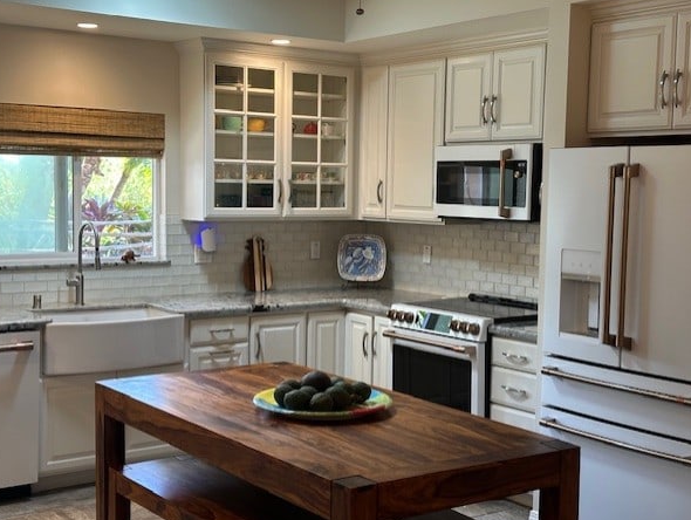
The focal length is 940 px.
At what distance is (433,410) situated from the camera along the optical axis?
3.08 metres

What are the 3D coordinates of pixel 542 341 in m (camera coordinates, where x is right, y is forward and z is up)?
(0.88, 4.21, -0.36)

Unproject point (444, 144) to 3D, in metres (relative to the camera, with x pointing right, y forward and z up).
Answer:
(0.55, 5.20, 0.64)

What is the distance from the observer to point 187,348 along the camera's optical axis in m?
5.10

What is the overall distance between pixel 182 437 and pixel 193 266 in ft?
9.49

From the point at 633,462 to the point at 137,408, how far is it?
1.97 meters

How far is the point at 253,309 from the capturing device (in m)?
5.28

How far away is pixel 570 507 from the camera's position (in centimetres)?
265

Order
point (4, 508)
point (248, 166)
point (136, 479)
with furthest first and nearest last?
point (248, 166) > point (4, 508) > point (136, 479)

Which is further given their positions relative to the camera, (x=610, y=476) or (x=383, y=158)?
(x=383, y=158)

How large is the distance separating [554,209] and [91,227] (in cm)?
257

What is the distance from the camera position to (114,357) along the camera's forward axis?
4772 millimetres

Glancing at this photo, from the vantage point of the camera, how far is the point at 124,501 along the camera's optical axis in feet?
11.5

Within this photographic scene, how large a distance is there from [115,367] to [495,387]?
1908 mm

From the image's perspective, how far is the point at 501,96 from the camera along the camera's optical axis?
4.81 metres

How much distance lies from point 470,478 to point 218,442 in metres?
0.74

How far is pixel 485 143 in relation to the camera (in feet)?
16.2

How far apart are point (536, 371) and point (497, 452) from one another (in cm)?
186

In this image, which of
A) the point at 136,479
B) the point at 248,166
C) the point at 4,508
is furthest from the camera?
the point at 248,166

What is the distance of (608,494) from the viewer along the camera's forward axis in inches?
153

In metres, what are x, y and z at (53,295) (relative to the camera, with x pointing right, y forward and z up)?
(-1.60, 5.19, -0.20)

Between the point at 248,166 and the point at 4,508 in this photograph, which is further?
the point at 248,166

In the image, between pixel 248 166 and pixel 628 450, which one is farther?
pixel 248 166
